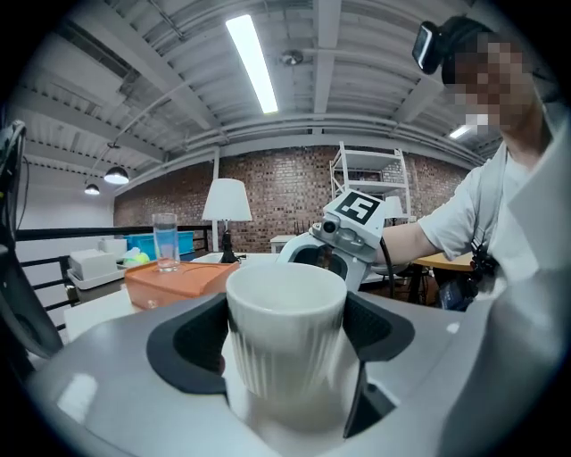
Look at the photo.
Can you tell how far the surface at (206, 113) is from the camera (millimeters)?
1653 millimeters
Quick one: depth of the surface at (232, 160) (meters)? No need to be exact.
2.45 meters
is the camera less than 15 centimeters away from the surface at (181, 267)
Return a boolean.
false
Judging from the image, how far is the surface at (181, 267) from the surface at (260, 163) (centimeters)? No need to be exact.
249 centimeters
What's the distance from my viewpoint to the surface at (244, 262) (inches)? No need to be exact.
23 inches
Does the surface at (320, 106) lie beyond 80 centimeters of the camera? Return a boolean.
true
